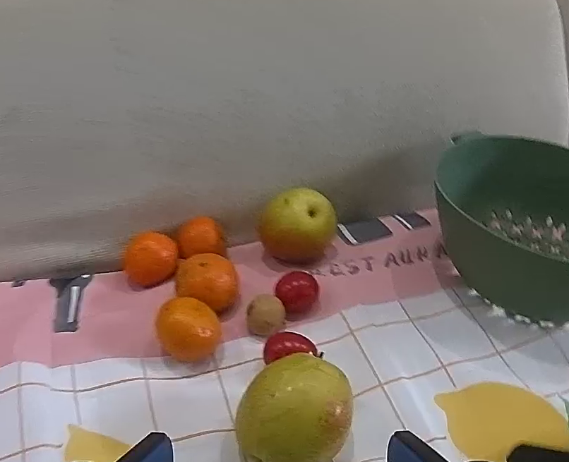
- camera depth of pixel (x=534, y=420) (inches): 11.7
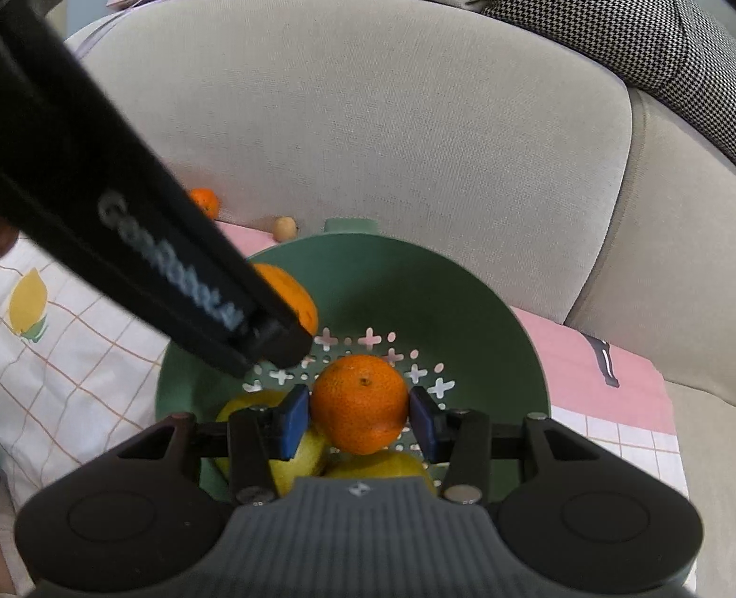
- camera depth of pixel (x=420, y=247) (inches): 8.3
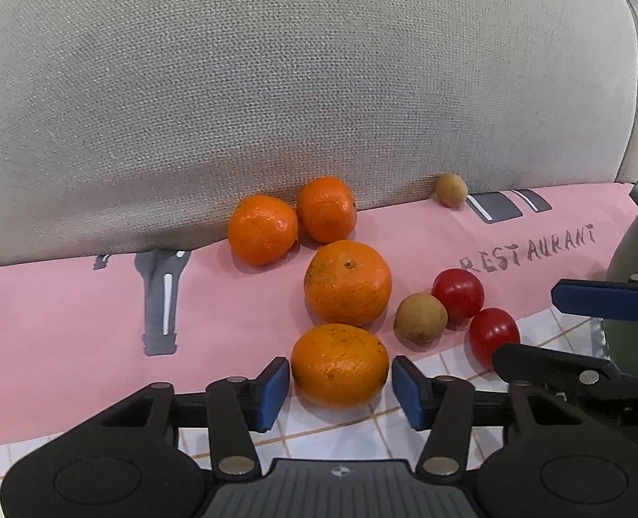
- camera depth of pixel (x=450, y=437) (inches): 2.6
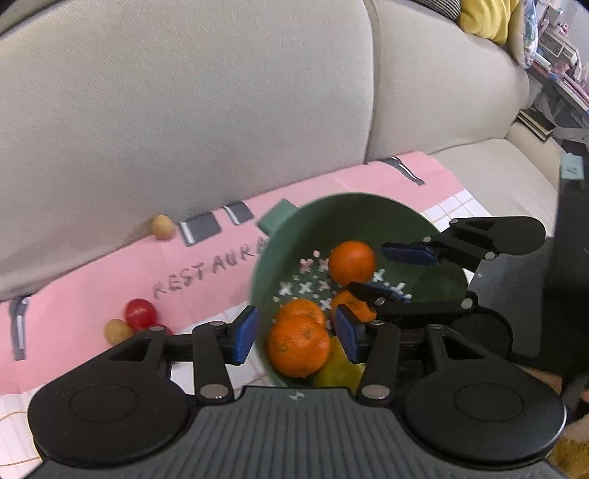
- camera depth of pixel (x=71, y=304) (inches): 8.4
